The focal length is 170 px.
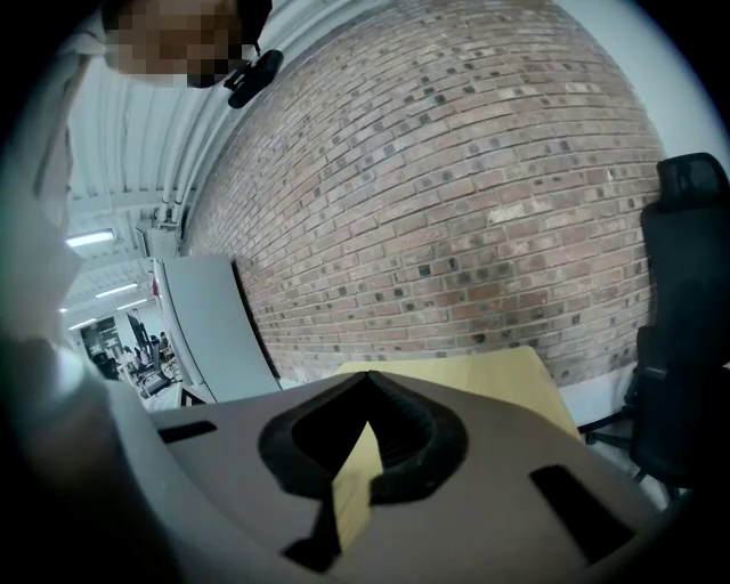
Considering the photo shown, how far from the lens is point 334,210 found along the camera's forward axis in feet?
2.297

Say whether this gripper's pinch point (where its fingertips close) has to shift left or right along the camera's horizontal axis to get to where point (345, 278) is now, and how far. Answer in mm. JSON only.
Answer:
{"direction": "left", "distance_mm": 90}

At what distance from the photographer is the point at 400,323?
2.269ft

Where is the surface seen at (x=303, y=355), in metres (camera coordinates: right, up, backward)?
(-0.415, -0.461, -1.054)

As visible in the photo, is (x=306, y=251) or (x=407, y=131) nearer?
(x=407, y=131)

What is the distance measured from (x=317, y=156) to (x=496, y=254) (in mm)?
838

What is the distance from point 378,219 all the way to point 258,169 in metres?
0.910

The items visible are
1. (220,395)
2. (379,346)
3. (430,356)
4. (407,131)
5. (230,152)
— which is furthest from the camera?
(230,152)

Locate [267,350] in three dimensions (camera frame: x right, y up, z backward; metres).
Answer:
(-0.845, -0.554, -1.295)

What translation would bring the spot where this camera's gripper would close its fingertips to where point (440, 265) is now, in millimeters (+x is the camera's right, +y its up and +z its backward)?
(265, 125, -464)

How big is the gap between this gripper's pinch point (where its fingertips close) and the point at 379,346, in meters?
0.702

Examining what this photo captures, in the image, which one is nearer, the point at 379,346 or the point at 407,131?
the point at 407,131

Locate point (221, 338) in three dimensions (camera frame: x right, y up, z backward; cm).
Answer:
(-101.9, -37.0, -97.2)

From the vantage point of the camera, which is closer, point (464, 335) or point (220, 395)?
point (464, 335)

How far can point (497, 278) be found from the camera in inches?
19.40

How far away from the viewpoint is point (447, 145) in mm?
452

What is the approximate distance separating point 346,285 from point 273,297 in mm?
598

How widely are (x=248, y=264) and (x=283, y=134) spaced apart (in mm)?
893

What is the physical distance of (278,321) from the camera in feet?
3.567

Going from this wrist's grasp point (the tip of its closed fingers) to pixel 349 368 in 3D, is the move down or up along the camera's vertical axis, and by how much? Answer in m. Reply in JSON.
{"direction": "down", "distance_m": 0.237}

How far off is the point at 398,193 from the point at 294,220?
21.27 inches

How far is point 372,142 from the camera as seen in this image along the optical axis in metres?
0.554

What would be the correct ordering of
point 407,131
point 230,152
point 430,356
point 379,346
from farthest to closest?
point 230,152 → point 379,346 → point 430,356 → point 407,131

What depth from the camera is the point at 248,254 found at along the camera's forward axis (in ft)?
3.574

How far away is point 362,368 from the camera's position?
0.537 metres

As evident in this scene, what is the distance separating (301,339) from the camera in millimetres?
1019

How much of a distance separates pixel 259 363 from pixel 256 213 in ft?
3.656
